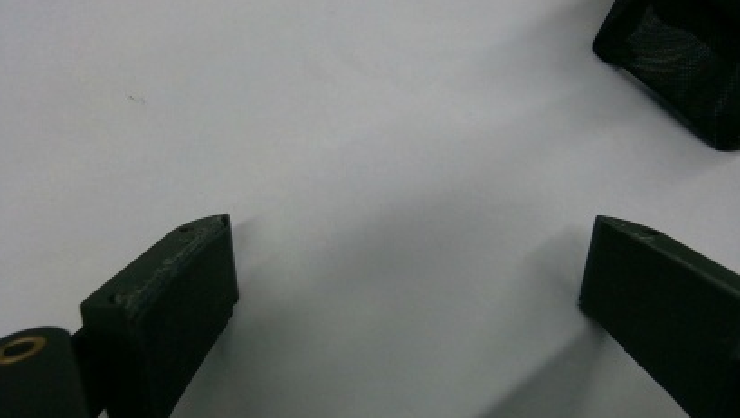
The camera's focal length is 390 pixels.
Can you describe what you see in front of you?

I see a plain, pale surface with soft shadows across it, and my two dark gripper fingers reach in from the lower left and lower right. In the top right corner there is part of a black object that looks like mesh. The space between my fingers is empty.

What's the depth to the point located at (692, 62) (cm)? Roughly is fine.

~11 cm

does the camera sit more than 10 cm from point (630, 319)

nope

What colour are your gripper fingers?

Black or very dark

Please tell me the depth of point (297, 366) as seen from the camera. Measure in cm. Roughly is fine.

~10 cm

